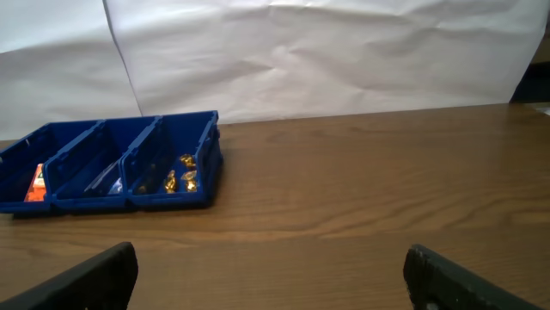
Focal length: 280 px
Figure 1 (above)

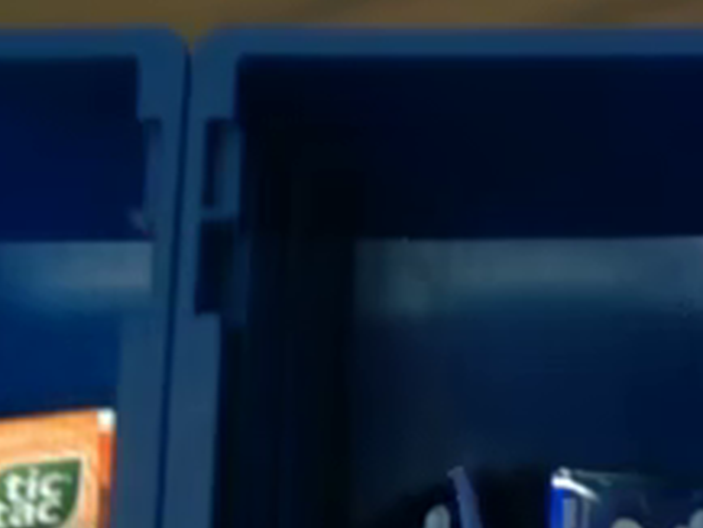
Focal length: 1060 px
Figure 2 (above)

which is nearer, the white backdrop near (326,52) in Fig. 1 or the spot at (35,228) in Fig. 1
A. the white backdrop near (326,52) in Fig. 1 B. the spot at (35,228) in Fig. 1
B
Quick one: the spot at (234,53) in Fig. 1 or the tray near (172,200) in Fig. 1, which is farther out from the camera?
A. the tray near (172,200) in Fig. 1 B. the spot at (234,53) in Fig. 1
B
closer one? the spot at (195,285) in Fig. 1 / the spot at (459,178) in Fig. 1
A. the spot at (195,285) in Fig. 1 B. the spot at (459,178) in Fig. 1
A
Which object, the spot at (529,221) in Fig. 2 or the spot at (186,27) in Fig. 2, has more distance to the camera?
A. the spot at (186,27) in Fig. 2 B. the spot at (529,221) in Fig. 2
A
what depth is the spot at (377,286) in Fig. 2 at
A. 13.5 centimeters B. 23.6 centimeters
B
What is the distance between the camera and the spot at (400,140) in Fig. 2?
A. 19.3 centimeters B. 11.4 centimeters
A
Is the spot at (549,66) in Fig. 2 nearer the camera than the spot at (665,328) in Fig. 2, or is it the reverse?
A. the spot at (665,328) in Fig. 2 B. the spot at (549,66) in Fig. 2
B
